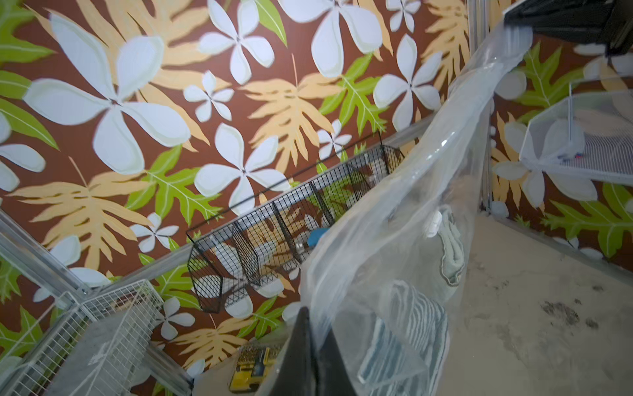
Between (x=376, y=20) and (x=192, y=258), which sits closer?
(x=376, y=20)

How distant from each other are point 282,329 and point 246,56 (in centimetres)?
75.2

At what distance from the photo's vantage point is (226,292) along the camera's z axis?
66.4 centimetres

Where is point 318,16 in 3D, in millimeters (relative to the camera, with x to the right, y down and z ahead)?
(10, -367, 488)

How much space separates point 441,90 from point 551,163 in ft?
1.026

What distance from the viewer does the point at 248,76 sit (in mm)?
485

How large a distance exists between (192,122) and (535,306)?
0.891 meters

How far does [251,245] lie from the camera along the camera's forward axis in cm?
63.1

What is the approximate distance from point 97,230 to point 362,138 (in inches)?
26.83

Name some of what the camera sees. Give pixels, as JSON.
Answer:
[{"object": "folded striped towel", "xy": [407, 329]}, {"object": "round white valve cap", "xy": [434, 223]}]

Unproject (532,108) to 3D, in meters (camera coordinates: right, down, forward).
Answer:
(0.580, -0.215, 0.587)

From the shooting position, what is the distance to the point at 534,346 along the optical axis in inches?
18.61

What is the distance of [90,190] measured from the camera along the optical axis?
0.475 meters

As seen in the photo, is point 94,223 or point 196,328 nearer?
point 94,223

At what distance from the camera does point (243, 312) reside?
27.83 inches

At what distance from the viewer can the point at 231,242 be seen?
61.1cm

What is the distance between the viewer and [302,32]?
48.8 centimetres
